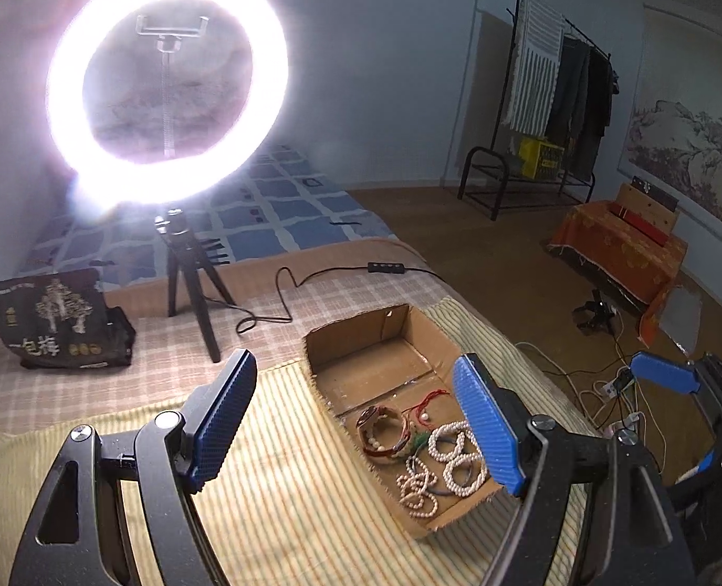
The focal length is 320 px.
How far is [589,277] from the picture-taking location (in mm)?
1387

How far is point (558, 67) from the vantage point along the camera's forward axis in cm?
147.1

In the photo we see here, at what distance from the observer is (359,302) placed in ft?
1.763

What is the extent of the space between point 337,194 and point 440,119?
1369mm

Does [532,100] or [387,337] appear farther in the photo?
[532,100]

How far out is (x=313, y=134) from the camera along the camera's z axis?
160.2cm

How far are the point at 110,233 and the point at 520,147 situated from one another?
2.331m

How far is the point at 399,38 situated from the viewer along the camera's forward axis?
1416 mm

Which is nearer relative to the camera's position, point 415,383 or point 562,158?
point 415,383

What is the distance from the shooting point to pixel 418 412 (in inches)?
14.74

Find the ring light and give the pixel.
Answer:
(167, 82)

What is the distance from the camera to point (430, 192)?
6.775 ft

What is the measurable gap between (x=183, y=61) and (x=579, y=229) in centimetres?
174.5

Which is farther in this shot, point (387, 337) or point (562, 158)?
point (562, 158)

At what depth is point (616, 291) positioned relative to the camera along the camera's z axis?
52.25 inches

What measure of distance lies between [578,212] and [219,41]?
5.596 ft

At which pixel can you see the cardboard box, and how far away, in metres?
[406,355], 0.446 metres

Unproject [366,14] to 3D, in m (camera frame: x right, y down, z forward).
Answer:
(0.045, -1.481, 1.255)

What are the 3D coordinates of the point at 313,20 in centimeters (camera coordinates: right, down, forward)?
(-22.8, -135.9, 118.5)
